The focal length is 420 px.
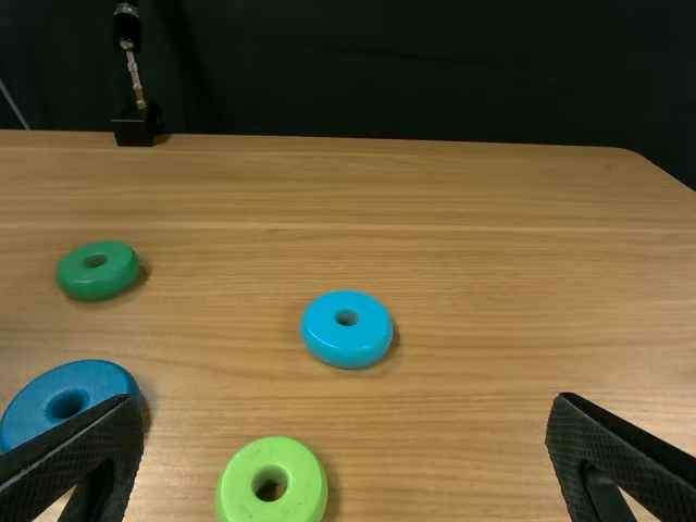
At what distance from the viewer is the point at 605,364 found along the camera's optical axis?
294 mm

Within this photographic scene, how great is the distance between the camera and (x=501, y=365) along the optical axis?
289 millimetres

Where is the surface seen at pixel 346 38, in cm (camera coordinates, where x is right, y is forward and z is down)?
(0.7, 59.8, -32.0)

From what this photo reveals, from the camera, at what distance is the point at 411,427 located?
0.248 metres

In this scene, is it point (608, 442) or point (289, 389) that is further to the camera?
point (289, 389)

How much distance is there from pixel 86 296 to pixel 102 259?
35 millimetres

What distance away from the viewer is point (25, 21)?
0.564 m

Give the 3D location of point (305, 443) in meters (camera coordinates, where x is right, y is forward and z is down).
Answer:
(-0.020, 0.237, 0.102)

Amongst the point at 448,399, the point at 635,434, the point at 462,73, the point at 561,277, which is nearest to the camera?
the point at 635,434

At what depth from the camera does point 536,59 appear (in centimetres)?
60.6

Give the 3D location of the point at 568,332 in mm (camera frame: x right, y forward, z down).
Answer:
(172, 318, 53)

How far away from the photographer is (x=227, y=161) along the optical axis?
523 millimetres

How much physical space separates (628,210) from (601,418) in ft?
1.644

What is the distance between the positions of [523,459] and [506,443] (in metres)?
0.012

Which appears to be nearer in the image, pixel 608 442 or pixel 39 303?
pixel 608 442

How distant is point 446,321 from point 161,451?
209 millimetres

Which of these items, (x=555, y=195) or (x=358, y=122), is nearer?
(x=555, y=195)

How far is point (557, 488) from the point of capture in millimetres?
224

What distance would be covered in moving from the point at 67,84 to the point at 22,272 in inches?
15.75

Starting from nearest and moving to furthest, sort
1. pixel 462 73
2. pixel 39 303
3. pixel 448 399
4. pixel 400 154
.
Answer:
pixel 448 399 < pixel 39 303 < pixel 400 154 < pixel 462 73

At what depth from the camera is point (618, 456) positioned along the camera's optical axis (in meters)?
0.070

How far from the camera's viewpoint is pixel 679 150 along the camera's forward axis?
67.6cm

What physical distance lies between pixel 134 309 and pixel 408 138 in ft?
1.661
